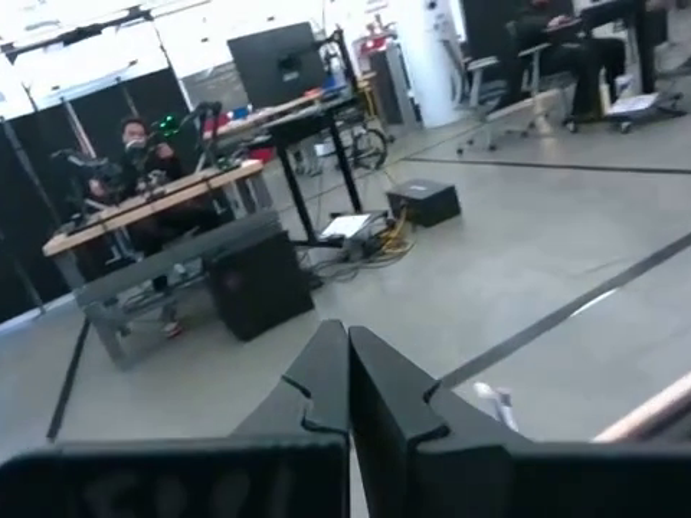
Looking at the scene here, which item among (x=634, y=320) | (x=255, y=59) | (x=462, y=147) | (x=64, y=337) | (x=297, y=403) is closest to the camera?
(x=297, y=403)

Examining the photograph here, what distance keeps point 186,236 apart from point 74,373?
1.146m

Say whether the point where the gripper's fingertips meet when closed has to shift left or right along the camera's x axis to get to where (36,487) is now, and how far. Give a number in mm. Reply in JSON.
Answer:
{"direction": "left", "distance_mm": 25}

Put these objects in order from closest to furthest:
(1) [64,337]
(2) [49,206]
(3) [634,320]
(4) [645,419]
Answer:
(4) [645,419], (3) [634,320], (1) [64,337], (2) [49,206]

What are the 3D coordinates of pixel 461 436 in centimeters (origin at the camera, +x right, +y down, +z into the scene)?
(1.5, 2.3, 6.0)

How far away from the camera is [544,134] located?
425.3cm

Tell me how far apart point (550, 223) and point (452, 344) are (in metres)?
1.134

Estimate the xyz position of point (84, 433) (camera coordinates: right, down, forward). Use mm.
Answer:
(-1233, 827, 2089)

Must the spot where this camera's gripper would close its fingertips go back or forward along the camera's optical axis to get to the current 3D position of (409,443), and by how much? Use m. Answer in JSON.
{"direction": "back", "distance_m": 0.049}

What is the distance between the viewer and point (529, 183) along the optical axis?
3293 millimetres

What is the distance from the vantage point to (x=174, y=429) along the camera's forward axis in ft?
6.288

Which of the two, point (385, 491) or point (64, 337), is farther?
point (64, 337)

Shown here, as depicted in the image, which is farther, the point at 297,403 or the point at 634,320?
the point at 634,320

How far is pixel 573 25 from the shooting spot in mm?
3795

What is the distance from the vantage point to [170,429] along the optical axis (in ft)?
6.323

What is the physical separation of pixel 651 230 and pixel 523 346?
99.9 cm

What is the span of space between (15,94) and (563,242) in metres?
4.240

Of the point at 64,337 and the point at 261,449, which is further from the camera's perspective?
the point at 64,337

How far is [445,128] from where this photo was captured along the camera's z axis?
5413 mm

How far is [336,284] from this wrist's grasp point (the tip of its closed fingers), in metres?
2.676

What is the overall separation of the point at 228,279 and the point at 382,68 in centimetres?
404.5

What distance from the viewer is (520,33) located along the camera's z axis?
410.4 cm

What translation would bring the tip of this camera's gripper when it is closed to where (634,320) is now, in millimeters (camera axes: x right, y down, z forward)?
(1024, 199, 1624)

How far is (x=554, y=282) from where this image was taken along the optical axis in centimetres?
210.7

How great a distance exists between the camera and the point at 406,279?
2.560m

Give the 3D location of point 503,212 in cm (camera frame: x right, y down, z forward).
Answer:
(97.3, -29.0, 298.2)

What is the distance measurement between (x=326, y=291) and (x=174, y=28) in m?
3.036
